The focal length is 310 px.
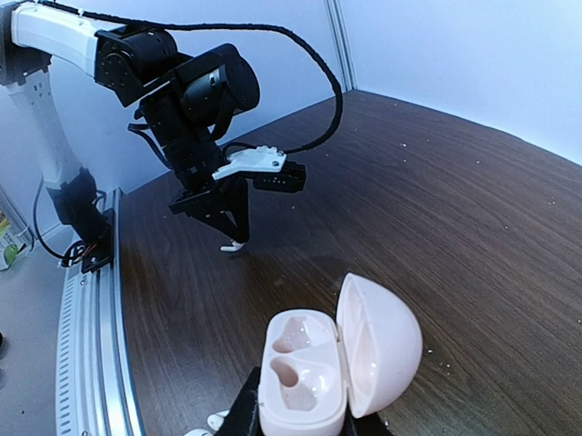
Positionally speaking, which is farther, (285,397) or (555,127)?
(555,127)

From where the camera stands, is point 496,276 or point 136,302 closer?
point 496,276

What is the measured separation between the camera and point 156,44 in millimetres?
251

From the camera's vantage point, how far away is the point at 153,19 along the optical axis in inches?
21.77

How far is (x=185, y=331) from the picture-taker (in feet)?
1.05

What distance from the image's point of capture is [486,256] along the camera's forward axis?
0.30 meters

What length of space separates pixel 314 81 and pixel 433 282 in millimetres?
700

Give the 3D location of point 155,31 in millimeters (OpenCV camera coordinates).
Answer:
(-145, -192, 257)

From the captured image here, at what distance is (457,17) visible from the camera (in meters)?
0.46

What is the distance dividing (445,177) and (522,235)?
0.15 m

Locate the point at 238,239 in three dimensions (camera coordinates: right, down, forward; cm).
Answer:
(-7.0, 2.9, 37.4)

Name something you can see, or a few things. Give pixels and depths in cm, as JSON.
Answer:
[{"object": "open charging case", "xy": [304, 377], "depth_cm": 7.2}]

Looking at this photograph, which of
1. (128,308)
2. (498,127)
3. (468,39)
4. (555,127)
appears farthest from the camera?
(498,127)

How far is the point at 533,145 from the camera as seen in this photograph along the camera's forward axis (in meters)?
0.43

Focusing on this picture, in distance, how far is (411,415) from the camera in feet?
0.65

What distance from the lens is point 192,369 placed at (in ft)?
0.92

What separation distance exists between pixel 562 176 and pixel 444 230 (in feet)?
0.81

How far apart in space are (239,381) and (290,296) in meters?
0.11
